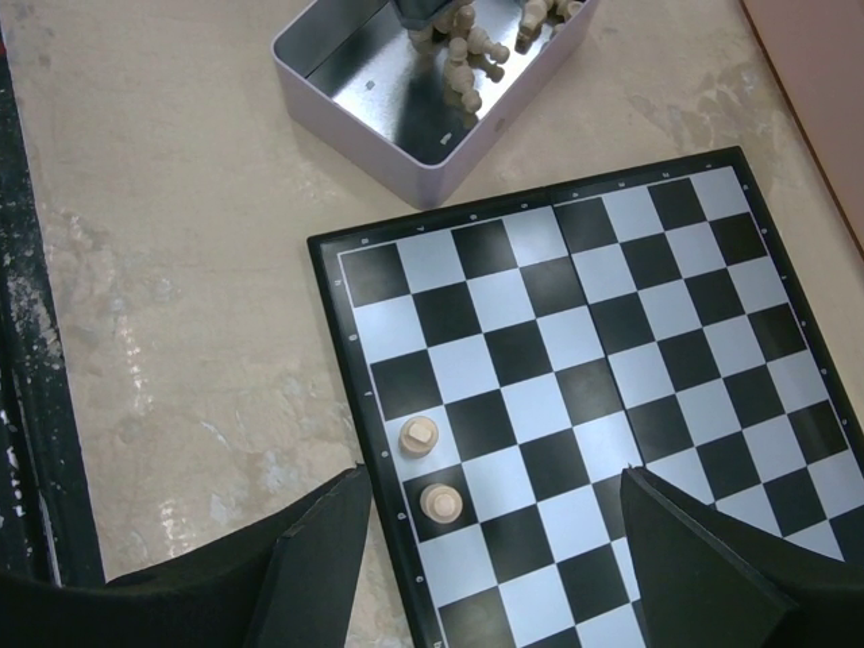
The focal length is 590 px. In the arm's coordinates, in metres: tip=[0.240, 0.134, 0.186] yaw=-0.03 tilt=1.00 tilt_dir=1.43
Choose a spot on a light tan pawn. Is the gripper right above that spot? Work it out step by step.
Light tan pawn: pixel (442, 502)
Spot straight below the gripper: (441, 482)
Error right in the picture: about -0.001 m
Error up in the picture: about -0.010 m
Picture right, in the arm's axes = (cos(yaw), sin(yaw)) = (cos(-0.03), sin(-0.03)) = (1.000, -0.030)
Picture up, in the arm's axes = (-sin(yaw), cos(yaw)) = (0.030, 1.000)
Move = error right * picture right + error up * picture up = -0.001 * (1.000, -0.030) + (-0.010) * (0.030, 1.000) = (-0.001, -0.010) m
New position = tip + move = (0.240, 0.134) + (-0.001, -0.010) = (0.239, 0.124) m
Distance to move = sqrt((-0.001)^2 + (-0.010)^2) = 0.010 m
Lined up (within 0.02 m)? 0.010 < 0.02, so yes
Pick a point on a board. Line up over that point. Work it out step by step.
Board: pixel (573, 317)
Spot straight below the gripper: (441, 482)
Error right in the picture: about 0.073 m
Error up in the picture: about 0.091 m
Picture right, in the arm's axes = (cos(yaw), sin(yaw)) = (cos(-0.03), sin(-0.03)) = (1.000, -0.030)
Picture up, in the arm's axes = (-sin(yaw), cos(yaw)) = (0.030, 1.000)
Move = error right * picture right + error up * picture up = 0.073 * (1.000, -0.030) + 0.091 * (0.030, 1.000) = (0.076, 0.089) m
New position = tip + move = (0.240, 0.134) + (0.076, 0.089) = (0.316, 0.223) m
Distance to move = sqrt(0.076^2 + 0.089^2) = 0.117 m
Lined up before moving (within 0.02 m)? 0.117 >= 0.02, so no
